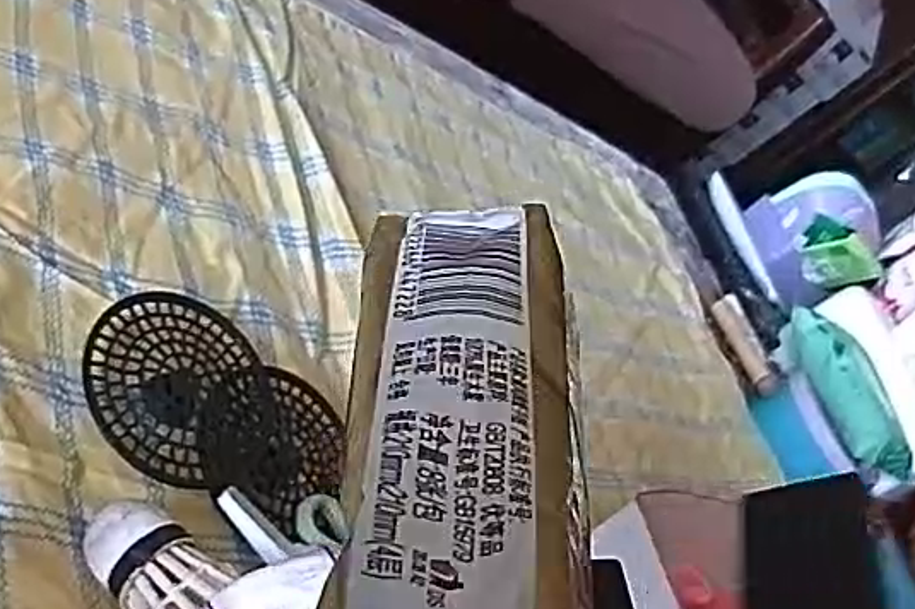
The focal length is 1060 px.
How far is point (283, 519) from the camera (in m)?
0.32
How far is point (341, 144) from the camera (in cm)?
50.3
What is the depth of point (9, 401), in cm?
26.8
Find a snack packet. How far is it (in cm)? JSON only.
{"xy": [466, 488], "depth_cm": 9.5}
